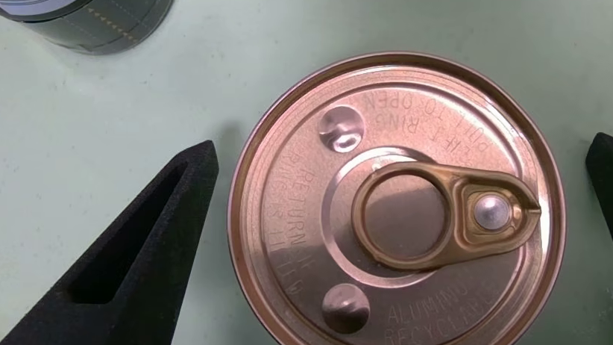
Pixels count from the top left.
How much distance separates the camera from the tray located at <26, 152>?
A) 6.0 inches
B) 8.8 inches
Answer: A
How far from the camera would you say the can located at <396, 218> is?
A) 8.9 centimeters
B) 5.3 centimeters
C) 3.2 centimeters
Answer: A
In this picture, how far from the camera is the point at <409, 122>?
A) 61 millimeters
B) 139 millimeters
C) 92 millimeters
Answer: C
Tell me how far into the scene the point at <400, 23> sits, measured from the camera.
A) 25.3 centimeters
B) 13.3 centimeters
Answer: B
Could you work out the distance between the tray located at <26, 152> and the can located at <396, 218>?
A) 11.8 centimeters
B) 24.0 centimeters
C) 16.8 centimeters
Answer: A
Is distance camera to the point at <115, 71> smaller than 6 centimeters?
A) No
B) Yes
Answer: A
